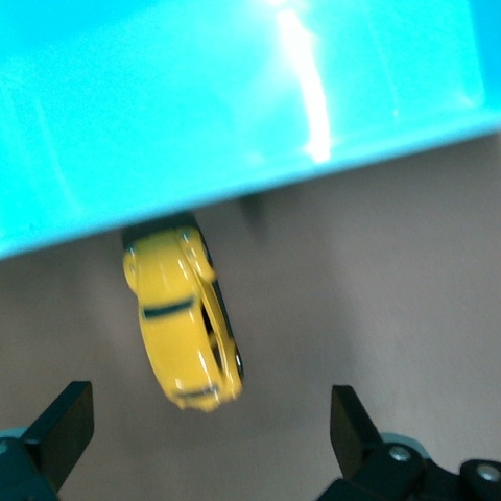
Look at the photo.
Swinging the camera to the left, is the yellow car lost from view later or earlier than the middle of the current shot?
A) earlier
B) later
B)
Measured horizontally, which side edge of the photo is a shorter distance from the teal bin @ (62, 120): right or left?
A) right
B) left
B)
